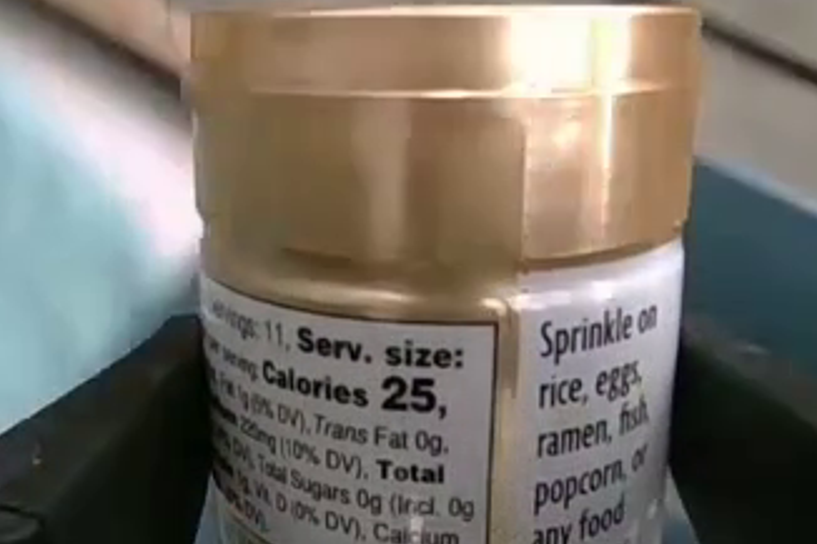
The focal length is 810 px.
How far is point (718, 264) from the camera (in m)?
0.236
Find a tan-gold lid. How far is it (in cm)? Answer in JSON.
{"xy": [444, 131], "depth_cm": 7.5}
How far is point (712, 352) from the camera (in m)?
0.092
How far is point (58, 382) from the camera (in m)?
0.295
